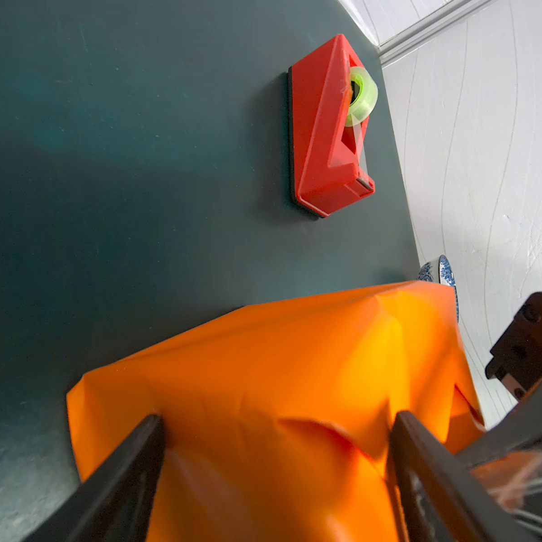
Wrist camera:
How much left-right adjustment before the fingers are lined up with the red tape dispenser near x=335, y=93? In m, please. right by 0.064
tell me up or down in the wrist image to point at the red tape dispenser up
Report the depth value at the red tape dispenser. In m, please. Digits only. 0.290
